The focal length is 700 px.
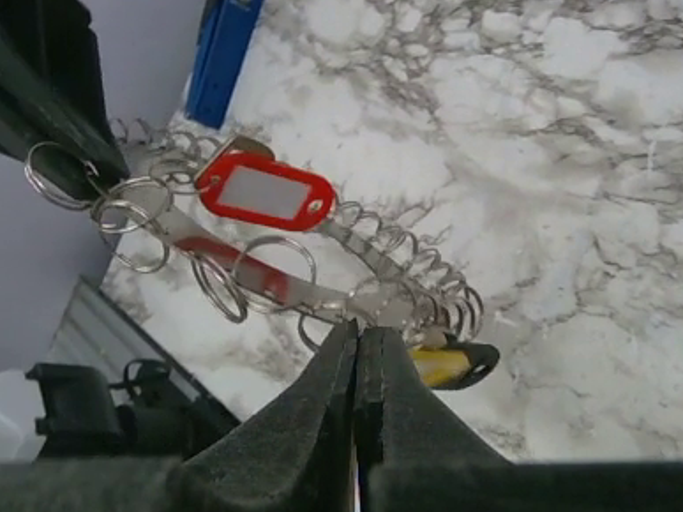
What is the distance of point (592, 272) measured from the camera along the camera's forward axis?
0.41 m

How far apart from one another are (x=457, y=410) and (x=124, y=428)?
0.28 meters

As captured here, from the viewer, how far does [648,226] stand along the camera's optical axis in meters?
0.39

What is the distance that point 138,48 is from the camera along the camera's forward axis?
772 millimetres

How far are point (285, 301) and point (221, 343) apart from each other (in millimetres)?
438

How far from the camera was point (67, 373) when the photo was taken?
54.3 centimetres

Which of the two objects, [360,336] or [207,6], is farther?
[207,6]

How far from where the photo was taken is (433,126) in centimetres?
51.7

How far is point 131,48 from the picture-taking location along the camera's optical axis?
2.513 feet

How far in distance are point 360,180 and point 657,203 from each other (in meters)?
0.24

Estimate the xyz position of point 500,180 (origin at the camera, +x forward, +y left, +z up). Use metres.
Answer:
(0.465, -0.108, 0.051)

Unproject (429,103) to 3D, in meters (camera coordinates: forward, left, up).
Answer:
(0.525, -0.068, 0.116)

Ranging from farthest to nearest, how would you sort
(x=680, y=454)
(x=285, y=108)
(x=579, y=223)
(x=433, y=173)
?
1. (x=285, y=108)
2. (x=433, y=173)
3. (x=579, y=223)
4. (x=680, y=454)

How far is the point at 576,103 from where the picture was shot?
1.438ft

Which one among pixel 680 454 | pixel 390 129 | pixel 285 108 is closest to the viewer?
pixel 680 454

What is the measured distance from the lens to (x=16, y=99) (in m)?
0.20

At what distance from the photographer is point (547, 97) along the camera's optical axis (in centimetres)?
45.4

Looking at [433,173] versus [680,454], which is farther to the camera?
[433,173]

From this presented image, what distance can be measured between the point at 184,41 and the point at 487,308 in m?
0.52

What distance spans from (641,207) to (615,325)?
0.233 feet

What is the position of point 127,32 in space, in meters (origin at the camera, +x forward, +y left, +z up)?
(0.759, 0.228, 0.240)

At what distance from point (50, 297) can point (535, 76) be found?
0.61 meters

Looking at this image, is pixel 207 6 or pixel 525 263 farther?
pixel 207 6
